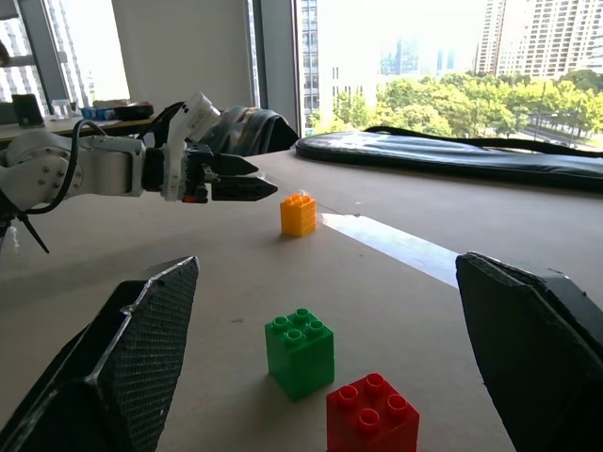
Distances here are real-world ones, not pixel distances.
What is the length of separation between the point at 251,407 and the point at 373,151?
63.3 cm

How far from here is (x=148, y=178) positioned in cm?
38.6

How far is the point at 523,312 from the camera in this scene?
70mm

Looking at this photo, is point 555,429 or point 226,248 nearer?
point 555,429

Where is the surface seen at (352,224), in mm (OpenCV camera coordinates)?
(71, -2, 466)

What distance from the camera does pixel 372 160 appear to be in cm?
76.4

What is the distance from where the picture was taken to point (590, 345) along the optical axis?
0.196 ft

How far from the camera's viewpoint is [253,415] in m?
0.209

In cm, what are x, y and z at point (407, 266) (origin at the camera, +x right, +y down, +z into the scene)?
(10.7, 3.9, 35.9)

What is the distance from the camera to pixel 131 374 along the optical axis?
65 mm

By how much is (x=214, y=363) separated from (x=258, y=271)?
0.123 m

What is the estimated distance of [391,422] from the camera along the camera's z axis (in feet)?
0.514

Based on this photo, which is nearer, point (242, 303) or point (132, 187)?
point (242, 303)

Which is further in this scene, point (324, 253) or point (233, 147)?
point (233, 147)

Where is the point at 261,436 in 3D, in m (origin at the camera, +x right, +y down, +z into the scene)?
(-0.018, 0.111, 0.196)

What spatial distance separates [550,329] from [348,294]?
0.258m

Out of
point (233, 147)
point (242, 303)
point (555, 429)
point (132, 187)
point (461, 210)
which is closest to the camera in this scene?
point (555, 429)

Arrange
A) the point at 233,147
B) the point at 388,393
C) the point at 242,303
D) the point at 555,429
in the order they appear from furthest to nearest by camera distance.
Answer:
the point at 233,147, the point at 242,303, the point at 388,393, the point at 555,429

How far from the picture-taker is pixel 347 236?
43.3 cm

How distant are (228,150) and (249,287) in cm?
86.8

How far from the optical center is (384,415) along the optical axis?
0.160 m

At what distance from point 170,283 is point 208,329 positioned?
0.211 meters
